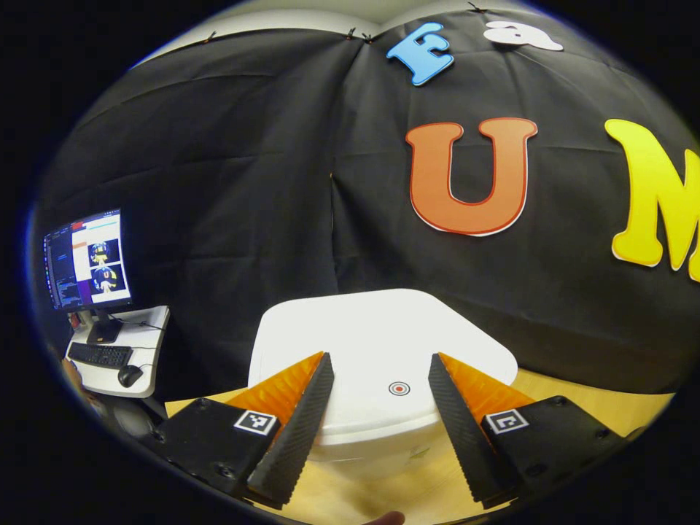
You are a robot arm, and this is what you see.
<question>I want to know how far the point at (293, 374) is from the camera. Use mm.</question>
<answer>123 millimetres</answer>
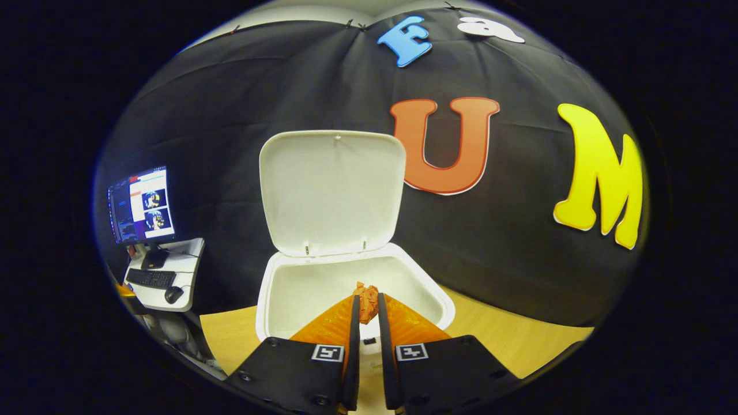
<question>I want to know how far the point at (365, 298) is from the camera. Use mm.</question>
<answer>138 millimetres</answer>
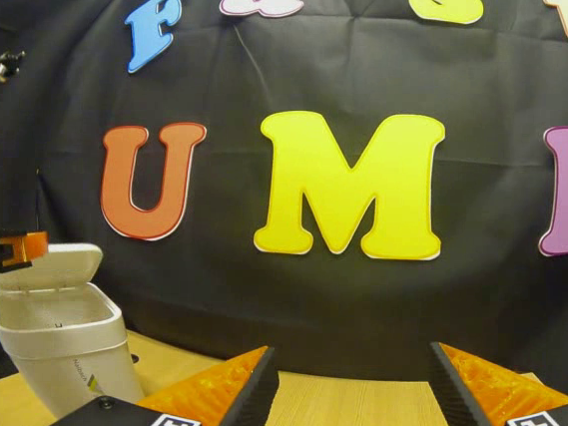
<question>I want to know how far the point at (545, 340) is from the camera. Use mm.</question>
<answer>501 millimetres</answer>
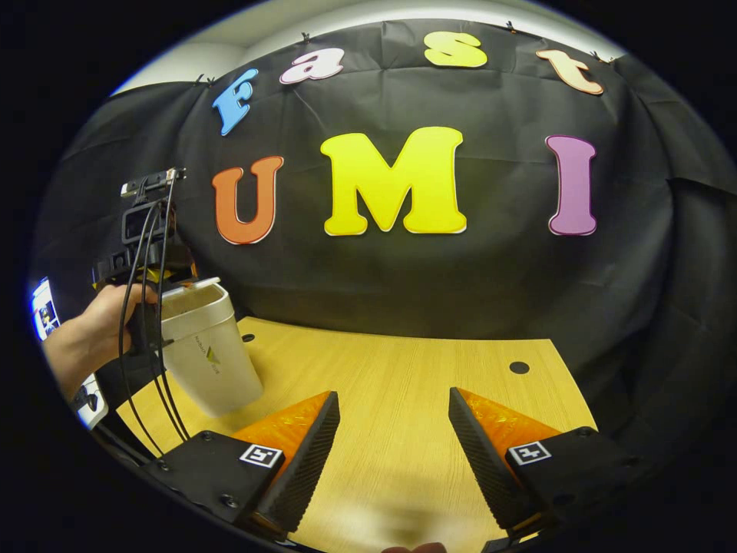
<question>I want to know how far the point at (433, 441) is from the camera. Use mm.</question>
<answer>364 millimetres</answer>
